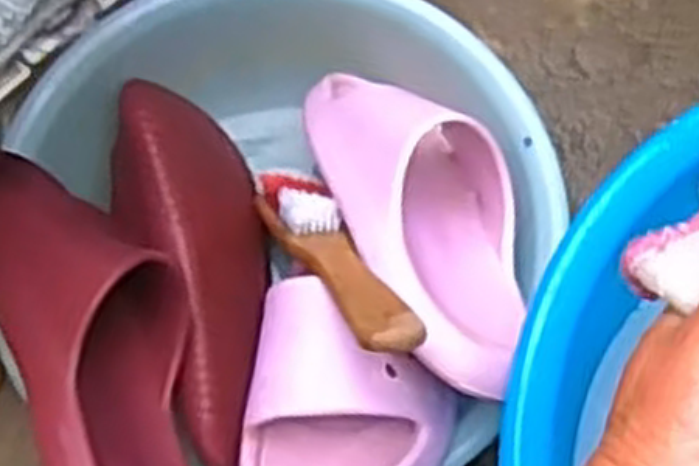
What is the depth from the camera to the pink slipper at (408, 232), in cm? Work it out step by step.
Edges: (339, 74), (500, 402)
True size across the view ~ 20.9 cm
Size in pixels = sqrt((500 - 339)**2 + (402 - 74)**2) = 365 px
Focal length ~ 1210 px
Distance = focal length * true size / size in pixels = 1210 * 20.9 / 365 = 69.3 cm
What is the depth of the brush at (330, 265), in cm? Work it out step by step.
Edges: (275, 175), (409, 356)
True size across the view ~ 12.4 cm
Size in pixels = sqrt((409 - 275)**2 + (356 - 175)**2) = 225 px
Distance = focal length * true size / size in pixels = 1210 * 12.4 / 225 = 66.7 cm
